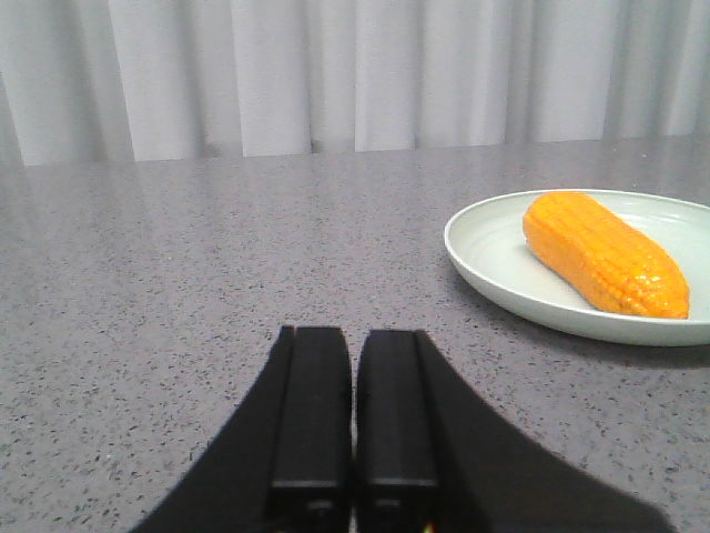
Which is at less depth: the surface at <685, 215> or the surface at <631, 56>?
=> surface at <685, 215>
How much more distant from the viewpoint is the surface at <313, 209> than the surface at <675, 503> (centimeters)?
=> 31
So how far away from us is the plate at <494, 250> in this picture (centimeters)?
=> 38
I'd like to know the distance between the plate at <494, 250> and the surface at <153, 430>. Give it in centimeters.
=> 24
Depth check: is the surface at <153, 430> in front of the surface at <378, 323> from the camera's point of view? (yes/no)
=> yes
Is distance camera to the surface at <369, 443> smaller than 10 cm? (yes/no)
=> yes
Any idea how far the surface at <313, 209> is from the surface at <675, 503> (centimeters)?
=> 36
